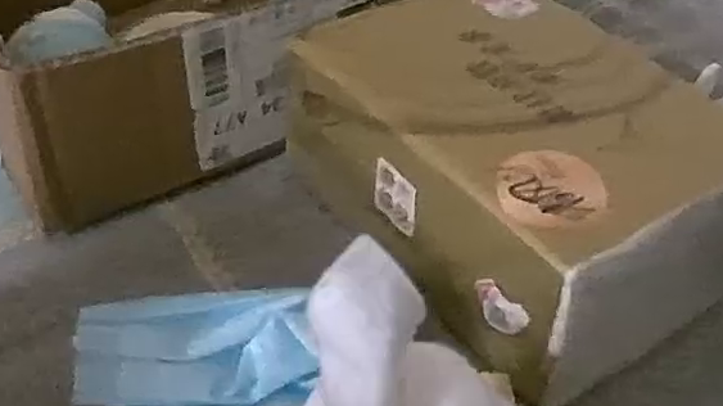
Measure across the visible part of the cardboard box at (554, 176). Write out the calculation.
Real size ≈ 14.0 cm
Edge pixels: (389, 5), (691, 319)
Apparent size = √((691 - 389)² + (319 - 5)²) = 436 px
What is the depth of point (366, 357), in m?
0.130
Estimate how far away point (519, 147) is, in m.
0.260
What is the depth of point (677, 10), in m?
0.428
